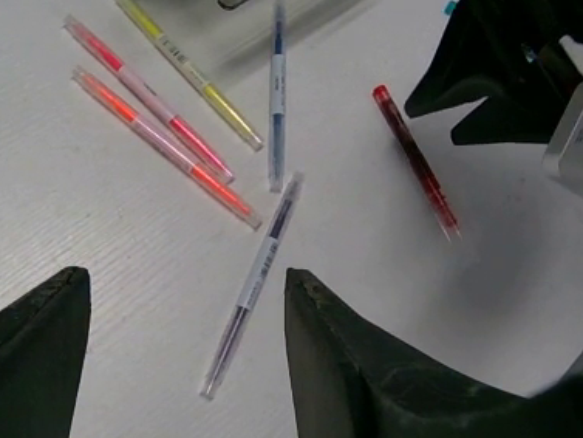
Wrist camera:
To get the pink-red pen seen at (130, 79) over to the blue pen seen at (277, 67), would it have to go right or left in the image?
Right
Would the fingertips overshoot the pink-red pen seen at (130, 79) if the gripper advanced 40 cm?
Yes
